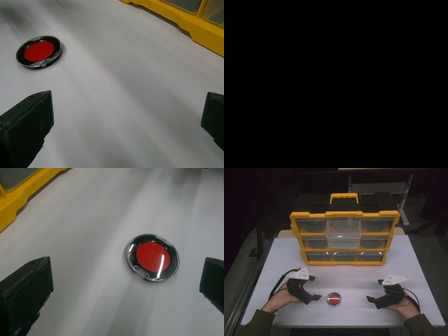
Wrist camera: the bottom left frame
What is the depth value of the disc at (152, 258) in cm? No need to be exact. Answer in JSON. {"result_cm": 18}
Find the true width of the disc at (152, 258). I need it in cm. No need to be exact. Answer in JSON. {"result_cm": 6}
